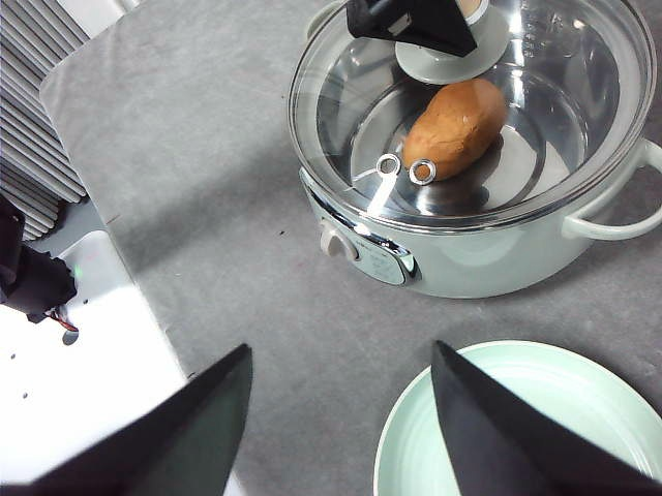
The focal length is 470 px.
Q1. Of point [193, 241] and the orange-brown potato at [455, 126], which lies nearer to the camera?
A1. the orange-brown potato at [455, 126]

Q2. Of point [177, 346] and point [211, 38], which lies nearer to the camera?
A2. point [177, 346]

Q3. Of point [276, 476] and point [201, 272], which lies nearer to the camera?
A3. point [276, 476]

